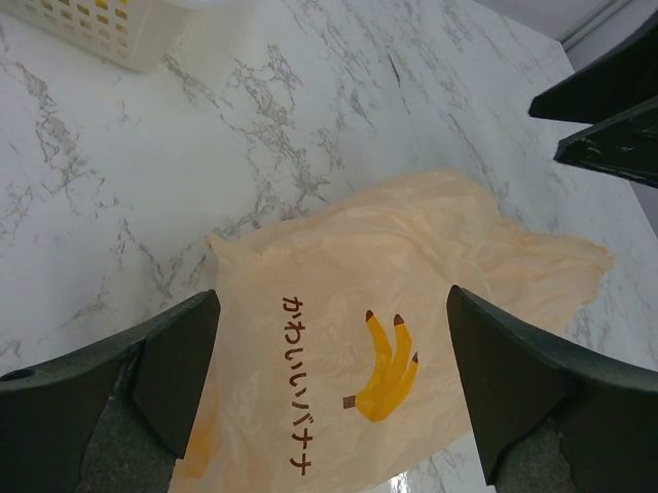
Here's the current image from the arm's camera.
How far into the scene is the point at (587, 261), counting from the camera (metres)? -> 0.370 m
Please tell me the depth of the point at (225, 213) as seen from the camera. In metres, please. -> 0.287 m
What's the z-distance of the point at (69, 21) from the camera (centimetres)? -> 24.8 cm
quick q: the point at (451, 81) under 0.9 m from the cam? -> yes
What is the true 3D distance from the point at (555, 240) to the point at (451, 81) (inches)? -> 10.4 in
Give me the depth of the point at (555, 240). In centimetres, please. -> 36.7 cm
